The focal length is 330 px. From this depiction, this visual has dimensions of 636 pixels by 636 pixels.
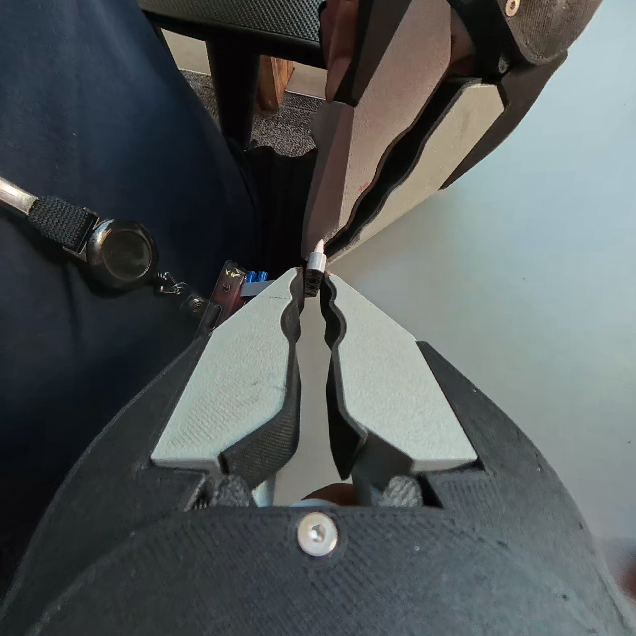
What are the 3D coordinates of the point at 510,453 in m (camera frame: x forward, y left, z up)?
(0.067, -0.038, -0.026)

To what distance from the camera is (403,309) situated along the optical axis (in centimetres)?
16.3

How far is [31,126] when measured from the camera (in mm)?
116

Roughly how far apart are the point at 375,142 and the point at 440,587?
12.6 cm

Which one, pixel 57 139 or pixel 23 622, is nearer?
pixel 23 622

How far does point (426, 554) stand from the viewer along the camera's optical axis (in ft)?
0.162

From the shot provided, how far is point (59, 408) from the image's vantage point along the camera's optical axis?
15.0cm

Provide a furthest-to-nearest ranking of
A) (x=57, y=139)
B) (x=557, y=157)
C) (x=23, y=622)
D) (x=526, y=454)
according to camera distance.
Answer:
(x=557, y=157)
(x=57, y=139)
(x=526, y=454)
(x=23, y=622)

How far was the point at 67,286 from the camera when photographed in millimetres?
134

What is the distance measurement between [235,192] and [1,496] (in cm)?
21.4

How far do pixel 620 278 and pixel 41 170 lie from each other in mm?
259

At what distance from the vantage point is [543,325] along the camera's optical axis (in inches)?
6.32

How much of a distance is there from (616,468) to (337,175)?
0.556 feet

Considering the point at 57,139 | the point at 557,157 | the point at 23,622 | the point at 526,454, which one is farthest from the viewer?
the point at 557,157

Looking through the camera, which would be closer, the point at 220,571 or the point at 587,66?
the point at 220,571

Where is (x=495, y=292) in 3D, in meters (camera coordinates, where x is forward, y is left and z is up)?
(0.165, -0.088, 0.013)

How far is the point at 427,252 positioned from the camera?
0.558 feet

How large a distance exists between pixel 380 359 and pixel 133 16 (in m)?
0.221

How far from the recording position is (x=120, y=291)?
5.92 inches

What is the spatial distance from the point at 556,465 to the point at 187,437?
0.154 meters

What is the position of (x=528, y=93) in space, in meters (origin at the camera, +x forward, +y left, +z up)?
(0.136, -0.088, 0.094)

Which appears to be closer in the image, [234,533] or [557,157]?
[234,533]

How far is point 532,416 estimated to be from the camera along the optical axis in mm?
150
